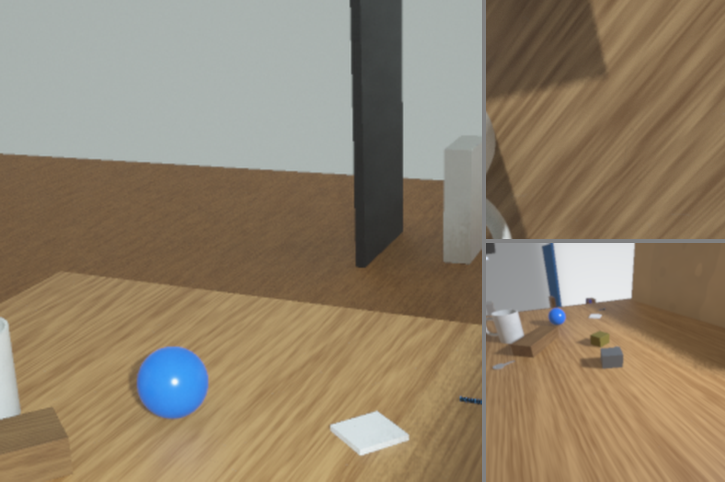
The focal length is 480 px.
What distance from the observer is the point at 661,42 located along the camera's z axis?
0.250 metres

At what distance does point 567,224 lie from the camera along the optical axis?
297mm

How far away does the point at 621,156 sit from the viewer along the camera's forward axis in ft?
0.909

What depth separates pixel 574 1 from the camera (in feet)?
0.795
